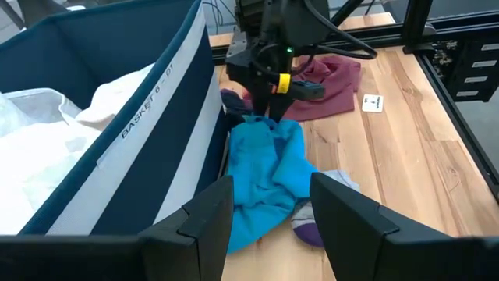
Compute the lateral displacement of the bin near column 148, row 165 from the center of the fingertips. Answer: left: 9.7 cm
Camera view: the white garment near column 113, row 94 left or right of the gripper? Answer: left
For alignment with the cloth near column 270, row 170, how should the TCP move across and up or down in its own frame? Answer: right: 1.8 cm, down: 11.1 cm
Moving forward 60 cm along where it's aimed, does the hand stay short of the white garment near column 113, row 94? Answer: no
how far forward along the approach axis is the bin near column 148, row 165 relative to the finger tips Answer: 9.5 cm
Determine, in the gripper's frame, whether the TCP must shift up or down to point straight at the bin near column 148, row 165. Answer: down
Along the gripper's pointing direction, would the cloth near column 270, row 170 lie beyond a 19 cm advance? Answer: yes
